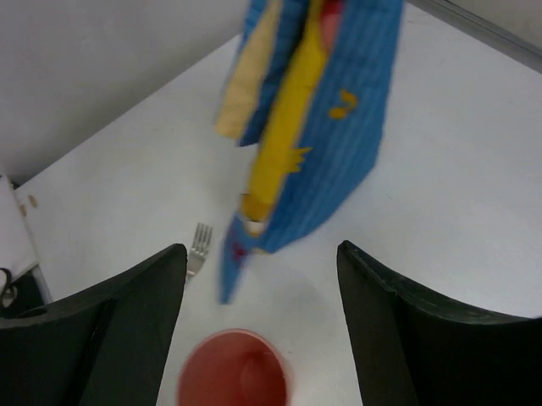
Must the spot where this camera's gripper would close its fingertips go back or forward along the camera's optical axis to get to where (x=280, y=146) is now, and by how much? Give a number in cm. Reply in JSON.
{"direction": "forward", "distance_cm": 6.4}

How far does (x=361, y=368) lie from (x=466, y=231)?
1.065 feet

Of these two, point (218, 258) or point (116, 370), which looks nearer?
point (116, 370)

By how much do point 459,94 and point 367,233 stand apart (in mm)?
238

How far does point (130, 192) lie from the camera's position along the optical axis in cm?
49.4

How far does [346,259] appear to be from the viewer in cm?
12.8

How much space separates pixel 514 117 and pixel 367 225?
237 millimetres

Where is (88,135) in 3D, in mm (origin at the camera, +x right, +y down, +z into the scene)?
(-322, -122, 581)

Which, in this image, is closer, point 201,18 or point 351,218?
point 351,218

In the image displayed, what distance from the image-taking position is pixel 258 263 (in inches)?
16.11

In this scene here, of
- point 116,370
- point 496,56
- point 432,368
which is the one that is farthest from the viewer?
point 496,56

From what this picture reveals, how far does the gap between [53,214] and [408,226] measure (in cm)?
50.6

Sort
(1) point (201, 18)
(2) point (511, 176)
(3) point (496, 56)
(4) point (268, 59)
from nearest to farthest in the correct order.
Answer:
1. (4) point (268, 59)
2. (2) point (511, 176)
3. (3) point (496, 56)
4. (1) point (201, 18)

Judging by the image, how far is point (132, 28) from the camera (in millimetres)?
496

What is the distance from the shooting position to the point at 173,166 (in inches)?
19.61

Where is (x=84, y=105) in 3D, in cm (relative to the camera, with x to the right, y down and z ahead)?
(-30.6, -16.3, 53.9)

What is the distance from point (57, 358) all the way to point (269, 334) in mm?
334

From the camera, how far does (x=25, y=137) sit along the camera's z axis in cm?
52.5

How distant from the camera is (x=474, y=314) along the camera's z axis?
0.068 meters

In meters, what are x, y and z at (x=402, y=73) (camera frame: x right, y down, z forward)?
(0.189, -0.192, 0.482)

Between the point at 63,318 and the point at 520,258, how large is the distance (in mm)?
418

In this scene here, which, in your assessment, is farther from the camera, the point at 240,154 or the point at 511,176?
the point at 240,154

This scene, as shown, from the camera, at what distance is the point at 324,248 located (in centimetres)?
39.9

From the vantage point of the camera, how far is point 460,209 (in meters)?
0.385

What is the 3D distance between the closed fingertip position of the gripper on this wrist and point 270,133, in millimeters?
95

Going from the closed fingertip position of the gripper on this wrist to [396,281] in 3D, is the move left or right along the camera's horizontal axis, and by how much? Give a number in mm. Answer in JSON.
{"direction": "right", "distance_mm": 41}

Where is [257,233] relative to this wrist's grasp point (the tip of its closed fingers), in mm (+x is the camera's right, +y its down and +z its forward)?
(-6, 1, 100)
